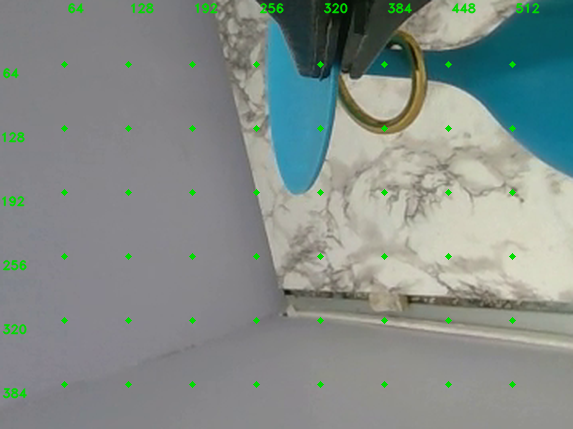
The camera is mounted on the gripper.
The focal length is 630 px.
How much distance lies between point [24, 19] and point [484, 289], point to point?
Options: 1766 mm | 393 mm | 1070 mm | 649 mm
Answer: 649 mm
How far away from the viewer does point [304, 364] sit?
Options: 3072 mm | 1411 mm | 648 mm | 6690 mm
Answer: 648 mm
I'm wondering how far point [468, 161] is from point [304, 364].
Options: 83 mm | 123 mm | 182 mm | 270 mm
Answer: 270 mm
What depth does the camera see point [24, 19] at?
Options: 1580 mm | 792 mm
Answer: 792 mm
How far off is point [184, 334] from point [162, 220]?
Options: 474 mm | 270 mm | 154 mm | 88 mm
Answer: 154 mm
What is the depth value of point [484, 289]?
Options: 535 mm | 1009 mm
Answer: 535 mm
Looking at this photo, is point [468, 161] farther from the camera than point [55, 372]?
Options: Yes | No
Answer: No
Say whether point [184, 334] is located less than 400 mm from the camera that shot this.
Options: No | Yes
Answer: No
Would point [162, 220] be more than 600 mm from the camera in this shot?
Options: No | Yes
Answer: Yes
